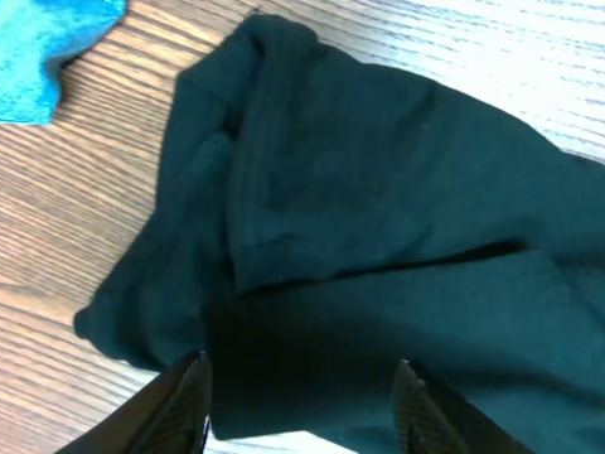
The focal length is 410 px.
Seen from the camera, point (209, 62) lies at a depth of 18 centimeters.
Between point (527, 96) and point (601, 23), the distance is 4 centimeters.
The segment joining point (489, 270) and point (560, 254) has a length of 3 centimeters.
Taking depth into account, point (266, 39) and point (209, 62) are 3 centimeters apart.
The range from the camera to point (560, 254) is 19 centimeters.
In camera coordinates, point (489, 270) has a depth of 19 centimeters.
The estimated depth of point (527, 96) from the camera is 18 centimeters.
